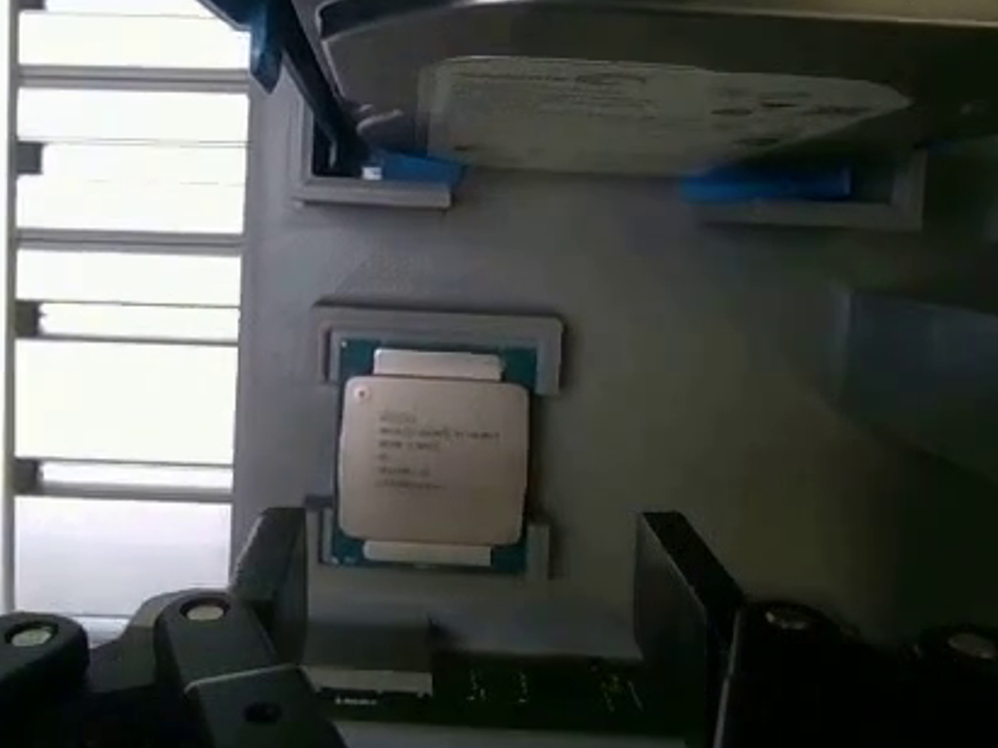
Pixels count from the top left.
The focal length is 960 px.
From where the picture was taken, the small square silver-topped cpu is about 8.5 in away.
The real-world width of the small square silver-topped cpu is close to 1.7 in.
